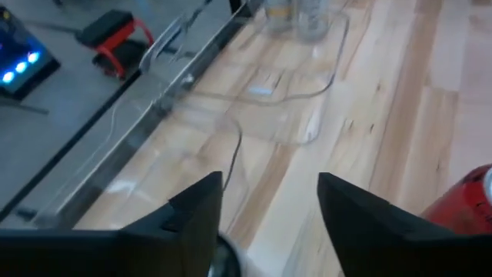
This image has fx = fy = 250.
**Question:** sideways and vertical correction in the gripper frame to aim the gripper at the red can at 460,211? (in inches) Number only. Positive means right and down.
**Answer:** 5.7, 2.2

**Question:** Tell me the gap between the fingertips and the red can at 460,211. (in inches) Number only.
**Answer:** 6.5

